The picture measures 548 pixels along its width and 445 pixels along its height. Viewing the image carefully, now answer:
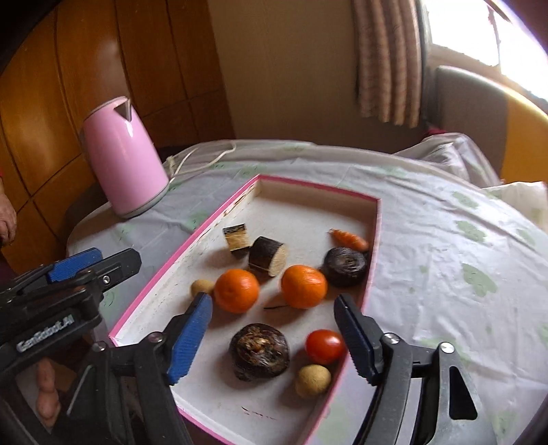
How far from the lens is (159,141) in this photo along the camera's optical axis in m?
1.06

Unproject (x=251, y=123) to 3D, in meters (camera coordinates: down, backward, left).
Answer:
(-0.904, -1.471, 0.162)

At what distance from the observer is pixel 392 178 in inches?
12.83

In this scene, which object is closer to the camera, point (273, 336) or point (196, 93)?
point (273, 336)

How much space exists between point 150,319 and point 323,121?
1344 millimetres

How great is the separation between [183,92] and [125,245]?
51.01 inches

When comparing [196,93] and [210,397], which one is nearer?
[210,397]

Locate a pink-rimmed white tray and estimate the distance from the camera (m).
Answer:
(219, 404), 0.125 m

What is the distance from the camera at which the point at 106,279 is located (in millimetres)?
94

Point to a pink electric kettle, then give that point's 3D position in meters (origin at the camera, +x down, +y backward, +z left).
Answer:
(123,157), at (-0.150, -0.297, 0.274)

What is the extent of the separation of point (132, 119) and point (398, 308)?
0.50 m

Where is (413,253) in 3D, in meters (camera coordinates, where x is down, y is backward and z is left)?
(0.018, -0.213, -0.171)

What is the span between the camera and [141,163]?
32.8cm

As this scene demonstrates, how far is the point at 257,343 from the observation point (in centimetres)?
13.7

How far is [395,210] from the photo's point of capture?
0.27m

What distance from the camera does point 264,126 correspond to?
142.4 centimetres

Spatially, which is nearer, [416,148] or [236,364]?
[236,364]

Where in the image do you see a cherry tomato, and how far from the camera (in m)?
(324, 346), 0.135 m

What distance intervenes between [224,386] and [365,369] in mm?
124

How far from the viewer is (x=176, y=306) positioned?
7.66 inches

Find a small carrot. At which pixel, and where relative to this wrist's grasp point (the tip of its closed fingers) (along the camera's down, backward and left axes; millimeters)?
(348,239), offset (-36, -91, -82)
